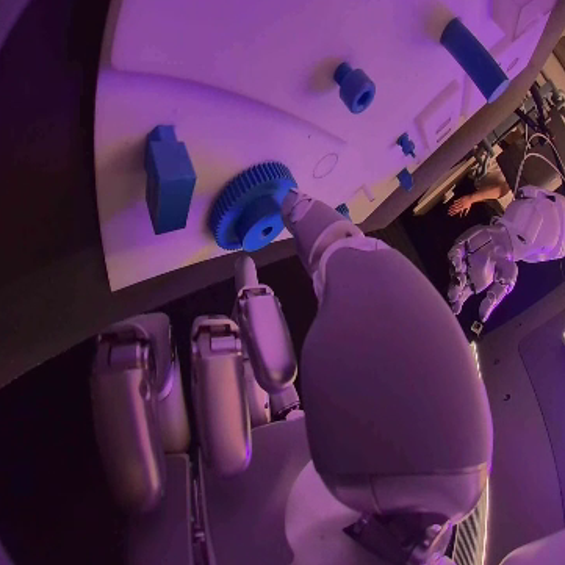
The z-distance from the camera to point (165, 249) is 12.7 centimetres.
The gear at (255, 205) has a depth from the camera of 12.3 centimetres.
The camera sees the blue block at (169, 176) at a depth of 6.1 centimetres.
A straight line from the blue block at (169, 176) to point (246, 237) would be 7.0 centimetres long.
The photo places point (284, 154) at a depth of 12.1 centimetres.
Measured from the camera, point (132, 166) is 7.1 centimetres away.
The z-distance from the camera to point (269, 210) is 12.4 centimetres.
